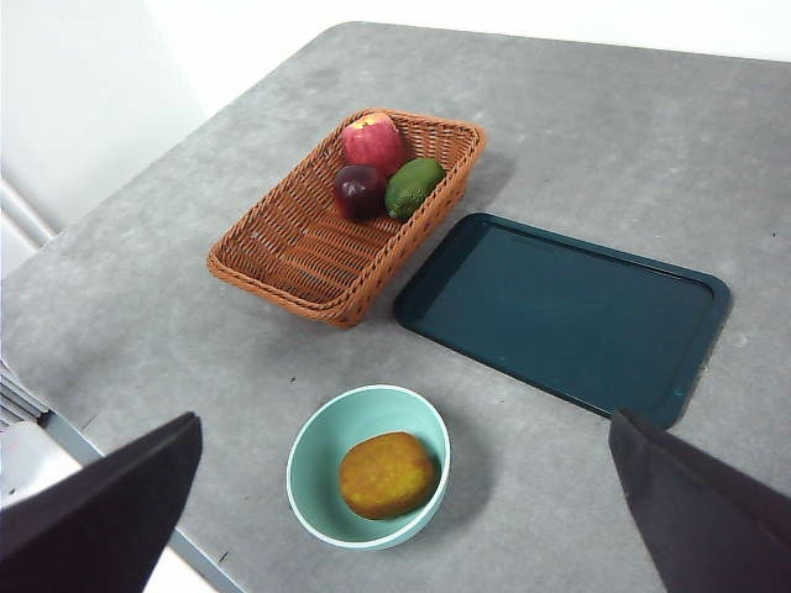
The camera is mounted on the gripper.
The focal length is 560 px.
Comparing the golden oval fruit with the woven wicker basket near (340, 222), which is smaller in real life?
golden oval fruit

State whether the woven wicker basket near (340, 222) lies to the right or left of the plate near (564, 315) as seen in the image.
left

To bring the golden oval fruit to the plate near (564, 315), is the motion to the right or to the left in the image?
right

